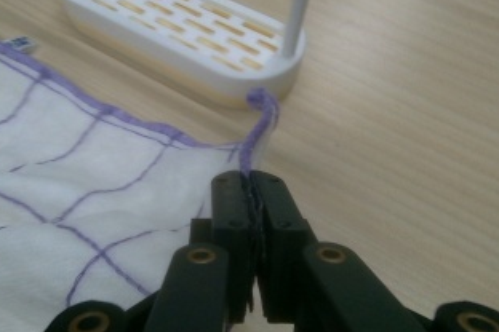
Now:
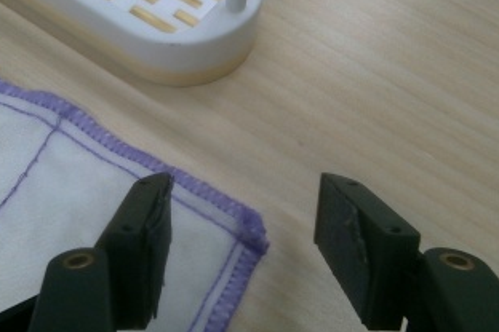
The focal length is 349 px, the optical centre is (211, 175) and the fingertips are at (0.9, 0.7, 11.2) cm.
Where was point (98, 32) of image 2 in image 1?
[193, 75]
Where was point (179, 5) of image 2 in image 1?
[243, 54]
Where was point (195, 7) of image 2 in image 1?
[254, 54]
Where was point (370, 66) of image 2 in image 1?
[381, 90]
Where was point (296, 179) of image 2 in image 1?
[336, 169]
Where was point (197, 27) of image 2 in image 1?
[263, 68]
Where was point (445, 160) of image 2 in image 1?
[444, 153]
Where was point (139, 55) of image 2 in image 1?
[222, 88]
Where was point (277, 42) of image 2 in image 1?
[313, 76]
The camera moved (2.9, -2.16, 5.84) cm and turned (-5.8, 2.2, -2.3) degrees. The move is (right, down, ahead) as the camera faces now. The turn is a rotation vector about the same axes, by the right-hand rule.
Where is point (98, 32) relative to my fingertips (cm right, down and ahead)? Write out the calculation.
Match in image 1: (193, 75)
Lens distortion: small
Corrected for the turn = (193, 75) rotated by (5.8, -2.2, 2.3) degrees = (184, 34)
Shift in x = 184 - 98 = 86 px
Pixels from centre = 184 - 211 = -27 px
Depth = (focal length × move right - pixels from centre × move ahead) / shift = (349 × 2.9 - (-27) × 5.84) / 86 = (1012.1 - (-157.68)) / 86 = 1169.78 / 86 = 13.6 cm
Right of the camera = (x - centre x) × depth / focal length = (98 - 211) × 13.6 / 349 = -4.4 cm
Down from the camera = (y - centre y) × depth / focal length = (32 - 175) × 13.6 / 349 = -5.6 cm
From the fingertips = (right, down, depth) - fingertips = (-4.4, -5.6, 13.6) - (0.9, 0.7, 11.2) = (-5.3, -6.3, 2.4) cm
Between the fingers? no
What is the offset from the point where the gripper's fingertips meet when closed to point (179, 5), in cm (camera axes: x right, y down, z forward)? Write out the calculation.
Match in image 1: (243, 54)
Lens distortion: small
Corrected for the turn = (243, 54) rotated by (5.8, -2.2, 2.3) degrees = (236, 14)
Shift in x = 236 - 179 = 57 px
Pixels from centre = 236 - 211 = 25 px
Depth = (focal length × move right - pixels from centre × move ahead) / shift = (349 × 2.9 - 25 × 5.84) / 57 = (1012.1 - 146) / 57 = 866.1 / 57 = 15.2 cm
Right of the camera = (x - centre x) × depth / focal length = (179 - 211) × 15.2 / 349 = -1.4 cm
Down from the camera = (y - centre y) × depth / focal length = (5 - 175) × 15.2 / 349 = -7.4 cm
From the fingertips = (right, down, depth) - fingertips = (-1.4, -7.4, 15.2) - (0.9, 0.7, 11.2) = (-2.3, -8.1, 4.0) cm
Between the fingers? no
